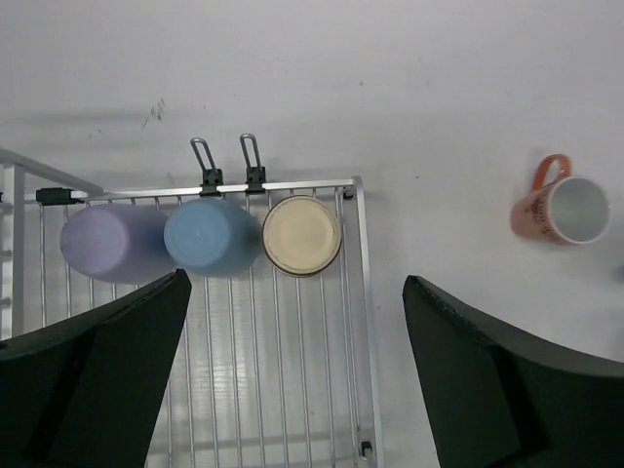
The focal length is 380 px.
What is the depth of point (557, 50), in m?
0.48
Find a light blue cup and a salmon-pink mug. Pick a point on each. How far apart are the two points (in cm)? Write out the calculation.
Light blue cup: at (211, 234), depth ≈ 29.1 cm
Salmon-pink mug: at (566, 212), depth ≈ 41.6 cm
Difference in the image plane ≈ 35.9 cm
Depth difference = 41.6 − 29.1 = 12.5 cm
Straight-line distance = √(difference in the image plane² + depth difference²) = √(35.9² + 12.5²) = 38.0 cm
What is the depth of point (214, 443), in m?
0.42
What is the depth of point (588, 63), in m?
0.48
